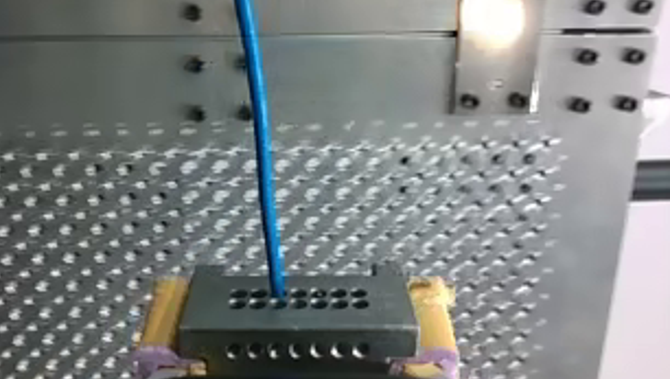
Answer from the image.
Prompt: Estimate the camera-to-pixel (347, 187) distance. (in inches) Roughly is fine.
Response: ~17 inches

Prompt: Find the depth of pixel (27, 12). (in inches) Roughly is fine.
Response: ~15 inches

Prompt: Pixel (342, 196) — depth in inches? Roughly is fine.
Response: ~17 inches

